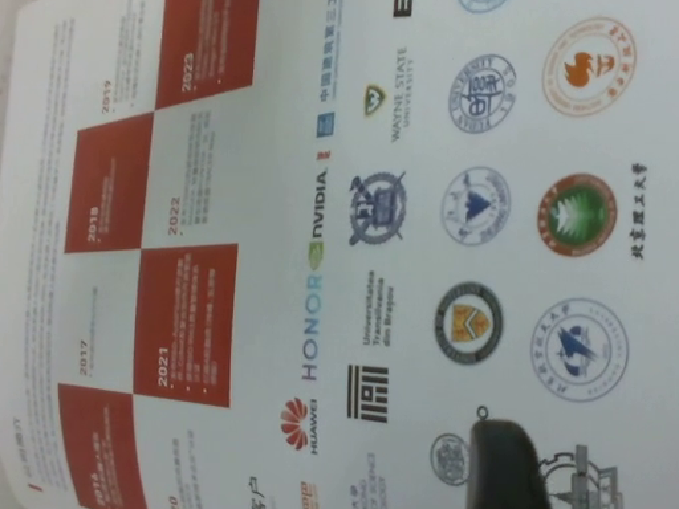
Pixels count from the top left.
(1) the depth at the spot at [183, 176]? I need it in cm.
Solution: About 24.6cm.
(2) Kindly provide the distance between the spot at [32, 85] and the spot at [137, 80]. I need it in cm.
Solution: About 7.7cm.
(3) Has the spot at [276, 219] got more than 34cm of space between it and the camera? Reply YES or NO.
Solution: NO.
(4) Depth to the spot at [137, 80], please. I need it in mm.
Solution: About 273mm.
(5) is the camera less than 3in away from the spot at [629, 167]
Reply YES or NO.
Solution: NO.
